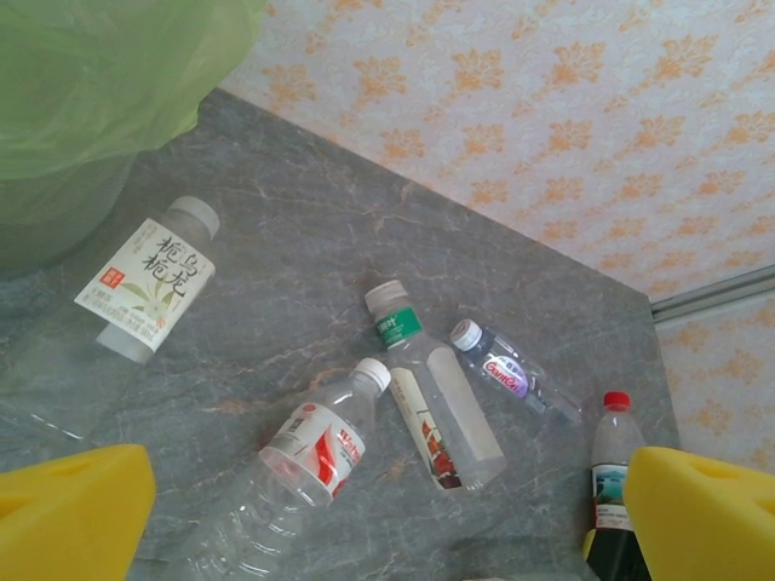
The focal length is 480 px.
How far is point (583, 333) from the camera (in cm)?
70.1
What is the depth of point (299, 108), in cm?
51.2
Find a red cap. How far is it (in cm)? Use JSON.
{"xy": [614, 398], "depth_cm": 63.0}
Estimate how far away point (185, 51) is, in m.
0.201
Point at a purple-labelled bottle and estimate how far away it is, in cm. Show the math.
Pixel: (491, 354)
Endpoints: (506, 388), (530, 359)
Size in pixels = sqrt((530 - 506)**2 + (388 - 359)**2) = 38 px
Physical size ~ 4.3 cm
Depth = focal length * physical size / size in pixels = 480 * 4.3 / 38 = 54.3 cm
